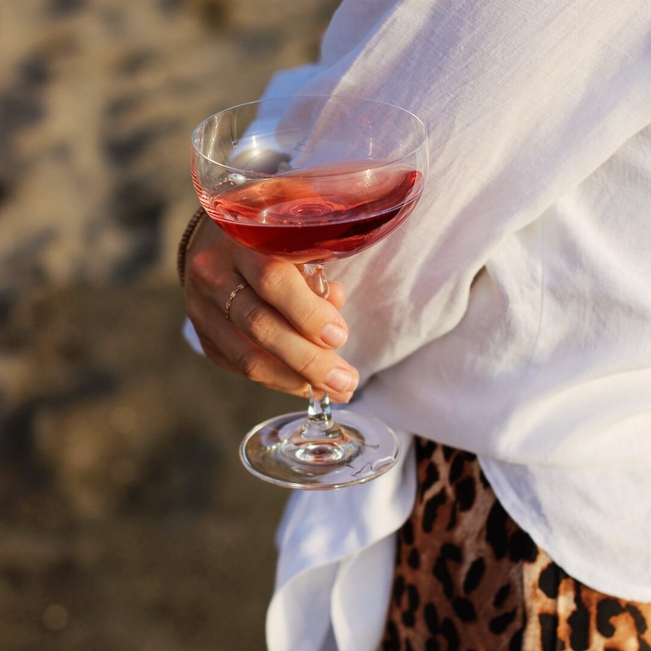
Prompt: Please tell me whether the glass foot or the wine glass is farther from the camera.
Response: the glass foot

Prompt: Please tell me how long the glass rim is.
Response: 92 mm

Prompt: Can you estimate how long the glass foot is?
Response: 73 mm

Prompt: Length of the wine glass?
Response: 161 mm

